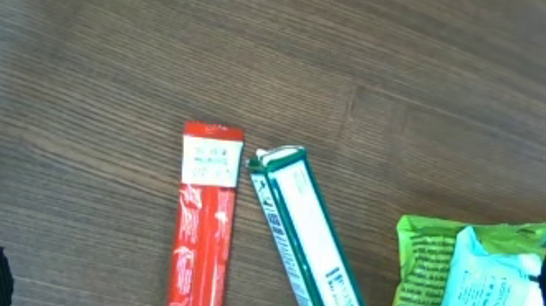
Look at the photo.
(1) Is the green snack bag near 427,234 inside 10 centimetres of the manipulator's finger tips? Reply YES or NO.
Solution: NO
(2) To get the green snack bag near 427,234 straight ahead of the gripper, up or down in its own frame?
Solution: down
